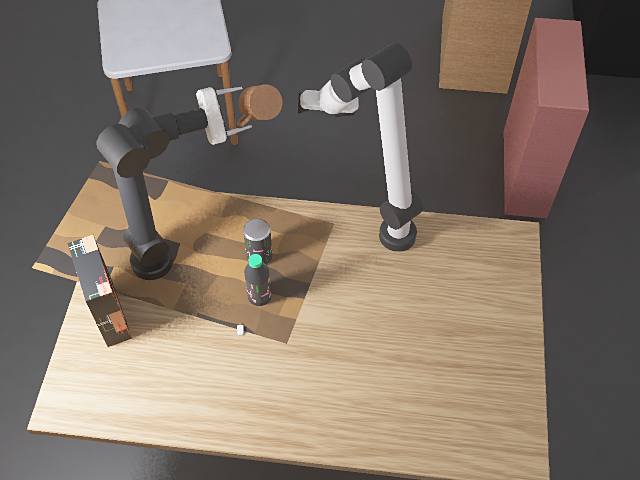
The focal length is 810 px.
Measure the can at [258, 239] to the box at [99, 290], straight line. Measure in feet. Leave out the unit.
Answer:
1.3
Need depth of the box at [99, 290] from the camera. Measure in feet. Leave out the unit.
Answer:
5.7
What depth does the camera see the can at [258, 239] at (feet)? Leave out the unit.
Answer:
6.4
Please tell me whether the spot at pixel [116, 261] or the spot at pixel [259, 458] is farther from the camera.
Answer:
spot at pixel [116, 261]
